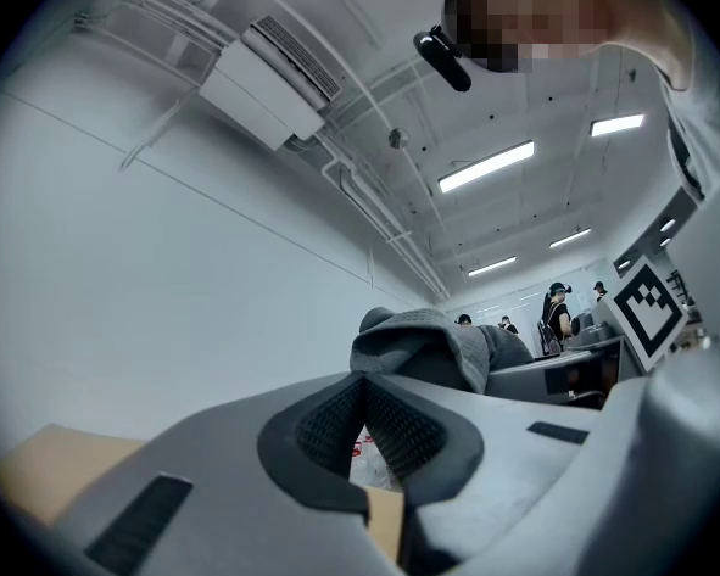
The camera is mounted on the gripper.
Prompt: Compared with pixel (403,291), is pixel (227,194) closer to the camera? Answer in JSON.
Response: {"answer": true}

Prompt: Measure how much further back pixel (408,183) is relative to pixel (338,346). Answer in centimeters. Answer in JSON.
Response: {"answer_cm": 108}

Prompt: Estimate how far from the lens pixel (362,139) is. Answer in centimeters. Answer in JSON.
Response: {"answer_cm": 203}

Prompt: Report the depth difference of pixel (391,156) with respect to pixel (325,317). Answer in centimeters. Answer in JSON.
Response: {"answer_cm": 68}

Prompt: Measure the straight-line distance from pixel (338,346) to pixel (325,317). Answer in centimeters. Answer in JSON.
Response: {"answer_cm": 29}

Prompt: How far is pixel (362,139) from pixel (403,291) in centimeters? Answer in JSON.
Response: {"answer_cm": 271}

